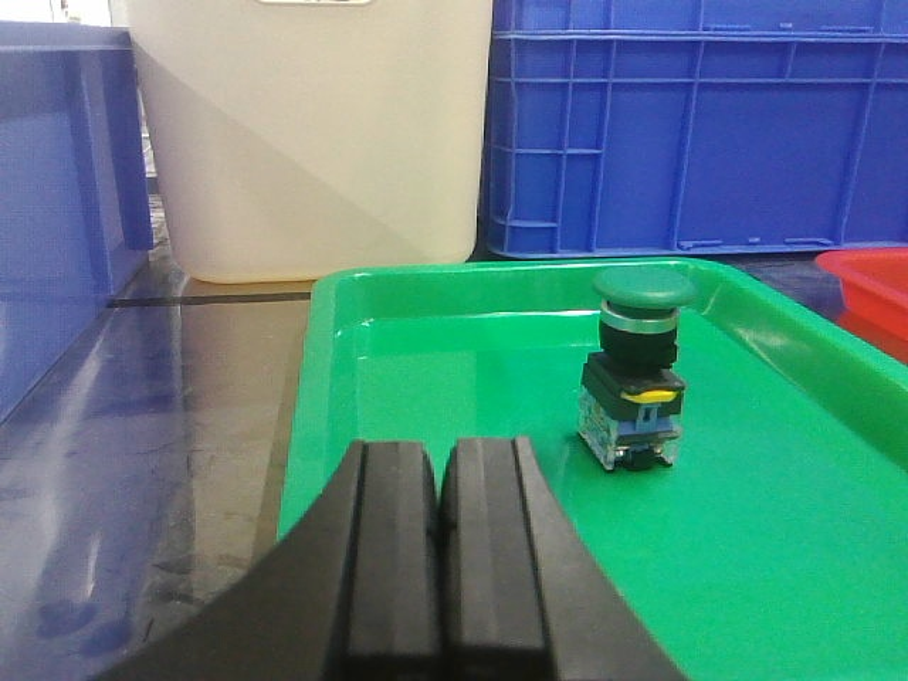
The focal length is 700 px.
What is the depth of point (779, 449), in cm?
29.5
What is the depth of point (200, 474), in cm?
28.2
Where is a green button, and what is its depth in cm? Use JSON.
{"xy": [644, 287], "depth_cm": 25.5}
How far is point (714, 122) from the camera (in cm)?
51.6
